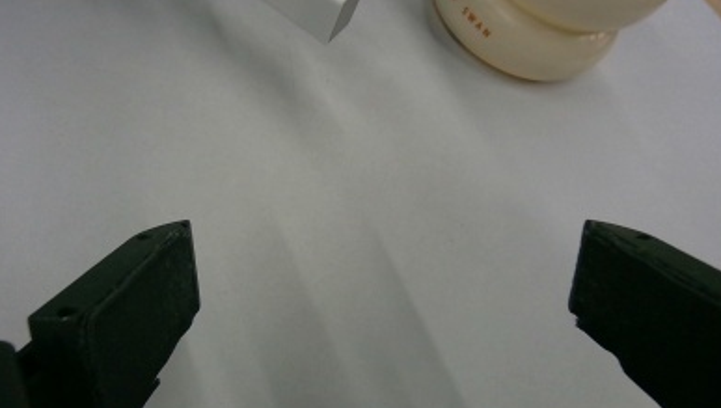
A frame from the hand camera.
[request] I need to know: is the cup at (548, 21) nearer the camera than the point at (287, 310) is?
[reply] no
[request] what depth is the point at (652, 172) at
[reply] 216 millimeters
[request] Can you estimate how far the cup at (548, 21) is from the point at (159, 99)?
[reply] 164 millimeters
[request] Quick one: depth of the point at (392, 114)?
[reply] 180 millimeters
[request] Am I right that the point at (170, 82) is closer to the camera than the point at (73, 302), or not?
[reply] no
[request] I'm wondering how far the point at (390, 205) is from the point at (392, 114).
[reply] 45 millimeters
[request] Would you say the point at (390, 205) lies more than 66 millimeters from where the camera is?
[reply] yes
